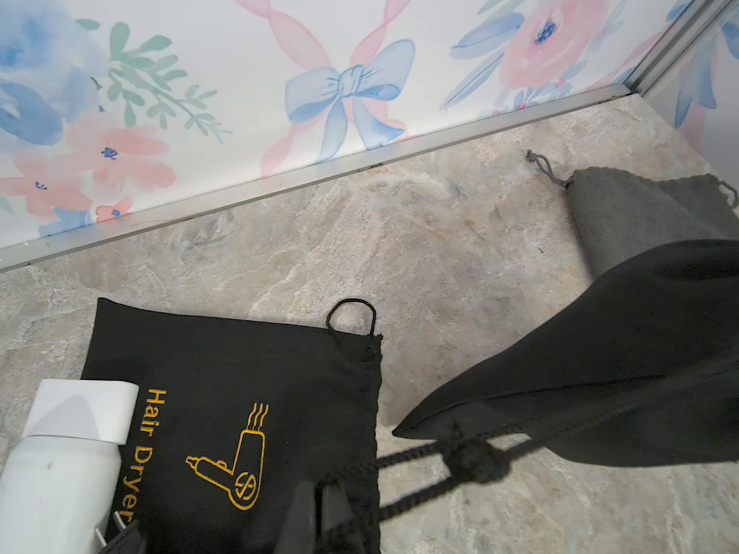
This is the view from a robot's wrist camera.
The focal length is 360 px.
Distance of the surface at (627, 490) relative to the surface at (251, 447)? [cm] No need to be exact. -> 32 centimetres.
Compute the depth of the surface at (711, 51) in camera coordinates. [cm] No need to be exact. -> 57 centimetres.
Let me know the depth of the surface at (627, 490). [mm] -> 329 millimetres.
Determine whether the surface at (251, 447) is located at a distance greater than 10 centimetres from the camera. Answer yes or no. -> Yes.
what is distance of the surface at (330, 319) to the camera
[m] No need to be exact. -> 0.33 metres.
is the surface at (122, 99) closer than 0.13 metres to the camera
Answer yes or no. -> No.
